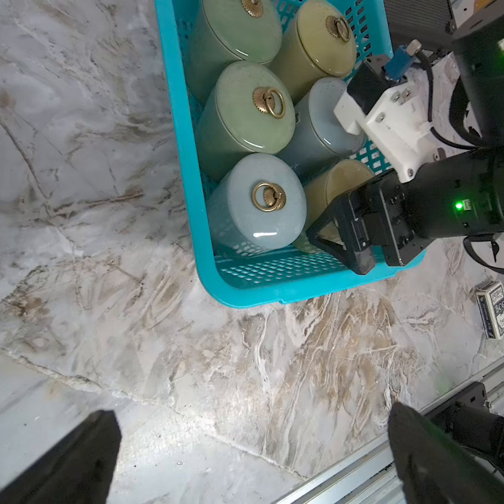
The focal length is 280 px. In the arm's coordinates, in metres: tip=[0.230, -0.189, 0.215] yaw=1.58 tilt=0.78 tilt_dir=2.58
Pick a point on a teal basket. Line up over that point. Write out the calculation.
Teal basket: pixel (285, 275)
Spot straight below the gripper: (154, 349)
Gap right in the picture ≈ 0.092 m
Gap up in the picture ≈ 0.062 m
Picture right, in the arm's axes = (cos(yaw), sin(yaw)) = (cos(1.58), sin(1.58)) = (-0.009, 1.000)
Picture up, in the arm's axes = (-sin(yaw), cos(yaw)) = (-1.000, -0.009)
Move = gap right × picture right + gap up × picture up = 0.092 × (-0.009, 1.000) + 0.062 × (-1.000, -0.009) = (-0.063, 0.091) m
Target = tip + move = (0.230, -0.189) + (-0.063, 0.091) = (0.167, -0.098) m
Length of the move = √((-0.063)² + 0.091²) = 0.111 m
Lined up to begin with (within 0.02 m)? 0.111 ≥ 0.02, so no
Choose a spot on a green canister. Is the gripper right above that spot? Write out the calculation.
Green canister: pixel (237, 27)
Spot straight below the gripper: (154, 349)
Gap right in the picture ≈ 0.038 m
Gap up in the picture ≈ 0.259 m
Picture right, in the arm's axes = (cos(yaw), sin(yaw)) = (cos(1.58), sin(1.58)) = (-0.009, 1.000)
Picture up, in the arm's axes = (-sin(yaw), cos(yaw)) = (-1.000, -0.009)
Move = gap right × picture right + gap up × picture up = 0.038 × (-0.009, 1.000) + 0.259 × (-1.000, -0.009) = (-0.259, 0.036) m
Target = tip + move = (0.230, -0.189) + (-0.259, 0.036) = (-0.029, -0.153) m
Length of the move = √((-0.259)² + 0.036²) = 0.261 m
Lined up (within 0.02 m)? 0.261 ≥ 0.02, so no
